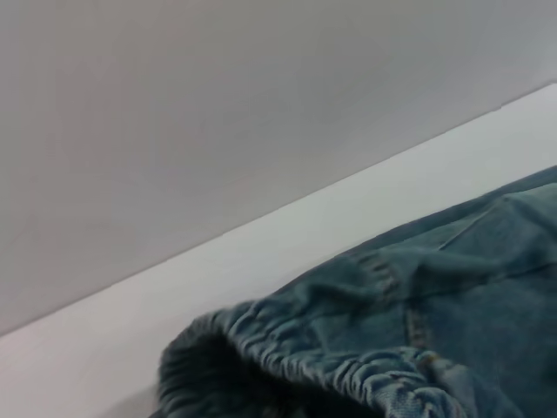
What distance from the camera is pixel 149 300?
37.1 centimetres

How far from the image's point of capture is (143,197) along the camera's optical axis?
347 millimetres

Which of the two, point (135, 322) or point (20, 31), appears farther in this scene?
point (135, 322)

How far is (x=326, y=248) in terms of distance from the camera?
0.391m

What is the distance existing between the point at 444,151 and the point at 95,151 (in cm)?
29.6

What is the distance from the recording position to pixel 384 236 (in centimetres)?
38.8

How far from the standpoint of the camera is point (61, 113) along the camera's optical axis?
278 millimetres

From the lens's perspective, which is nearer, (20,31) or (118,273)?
(20,31)

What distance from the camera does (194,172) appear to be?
1.172 feet

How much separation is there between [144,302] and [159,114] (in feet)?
0.446

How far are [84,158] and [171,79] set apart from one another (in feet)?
0.220

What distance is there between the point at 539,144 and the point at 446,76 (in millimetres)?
113

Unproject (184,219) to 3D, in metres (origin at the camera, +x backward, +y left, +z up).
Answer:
(-0.383, 0.064, -0.005)

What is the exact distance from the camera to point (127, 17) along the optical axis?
26.3 cm

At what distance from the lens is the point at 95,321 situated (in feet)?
1.183

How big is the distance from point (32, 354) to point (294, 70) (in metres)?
0.249

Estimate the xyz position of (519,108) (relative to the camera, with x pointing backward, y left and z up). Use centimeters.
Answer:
(-51.6, -23.7, 9.9)

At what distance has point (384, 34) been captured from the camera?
0.362 meters

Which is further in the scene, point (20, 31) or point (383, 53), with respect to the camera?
point (383, 53)

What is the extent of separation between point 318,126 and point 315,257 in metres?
0.096

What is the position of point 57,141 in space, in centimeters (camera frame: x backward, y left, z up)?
(-28.8, 11.6, 3.8)
